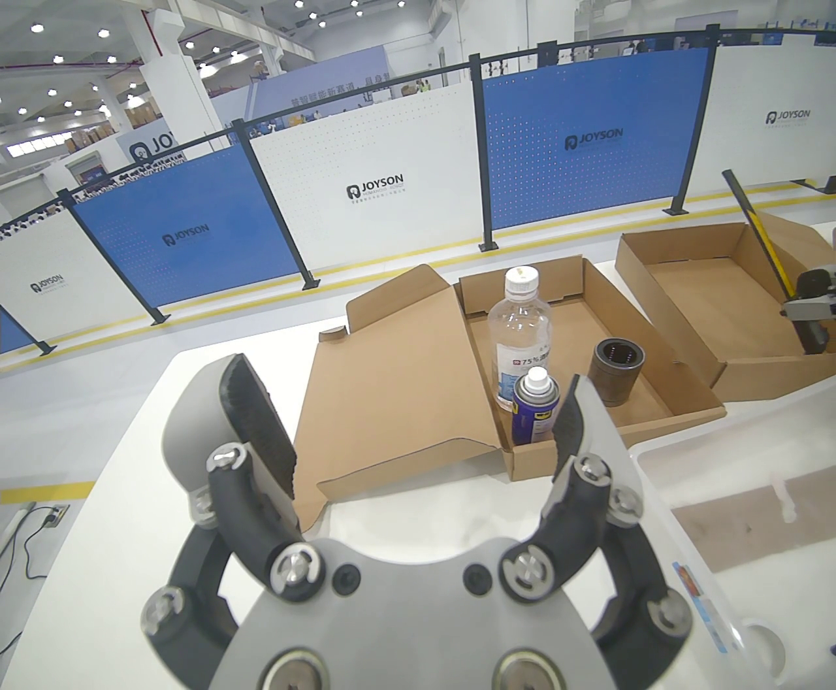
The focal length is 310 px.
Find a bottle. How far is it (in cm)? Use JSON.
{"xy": [518, 322], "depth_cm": 30.8}
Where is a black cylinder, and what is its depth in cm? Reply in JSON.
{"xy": [616, 362], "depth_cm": 35.9}
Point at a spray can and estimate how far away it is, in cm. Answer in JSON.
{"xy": [535, 391], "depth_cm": 29.3}
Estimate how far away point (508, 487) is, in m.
0.34
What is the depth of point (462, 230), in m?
2.38
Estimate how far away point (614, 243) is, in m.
2.06
